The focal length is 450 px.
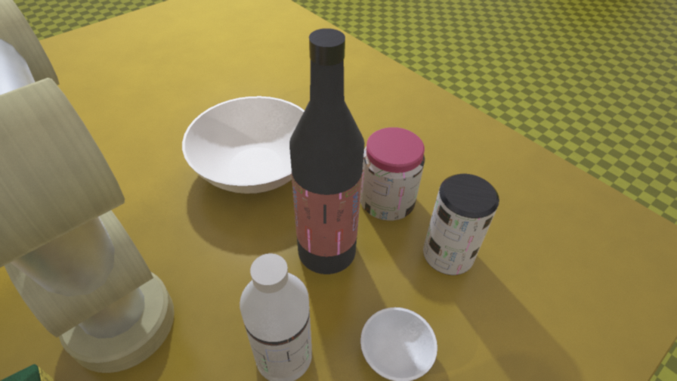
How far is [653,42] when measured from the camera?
2.208m

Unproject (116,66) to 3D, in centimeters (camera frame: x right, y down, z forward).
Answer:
(-42.7, -23.9, 86.8)

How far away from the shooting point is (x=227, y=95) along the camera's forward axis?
0.812 metres

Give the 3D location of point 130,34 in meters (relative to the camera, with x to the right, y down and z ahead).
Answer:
(-0.438, -0.328, 0.949)

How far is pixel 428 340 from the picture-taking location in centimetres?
49.3

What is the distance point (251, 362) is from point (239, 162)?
0.312 meters

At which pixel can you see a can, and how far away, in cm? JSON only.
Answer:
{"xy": [459, 223], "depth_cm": 49.1}

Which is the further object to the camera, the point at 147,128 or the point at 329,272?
the point at 147,128

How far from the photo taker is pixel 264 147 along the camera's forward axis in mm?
716

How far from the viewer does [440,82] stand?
6.389 ft

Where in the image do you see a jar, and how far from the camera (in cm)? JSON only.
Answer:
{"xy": [391, 173], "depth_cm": 55.8}

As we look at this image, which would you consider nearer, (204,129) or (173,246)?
(173,246)

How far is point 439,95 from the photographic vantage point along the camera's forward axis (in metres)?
0.824

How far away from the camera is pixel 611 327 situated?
20.69 inches

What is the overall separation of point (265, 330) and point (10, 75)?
0.271 m

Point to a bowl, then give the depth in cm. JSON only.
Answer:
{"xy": [399, 344], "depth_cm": 50.3}

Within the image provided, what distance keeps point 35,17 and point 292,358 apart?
256.0 centimetres

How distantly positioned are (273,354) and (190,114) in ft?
1.615

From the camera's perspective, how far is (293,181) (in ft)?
1.553

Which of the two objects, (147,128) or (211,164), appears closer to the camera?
(211,164)
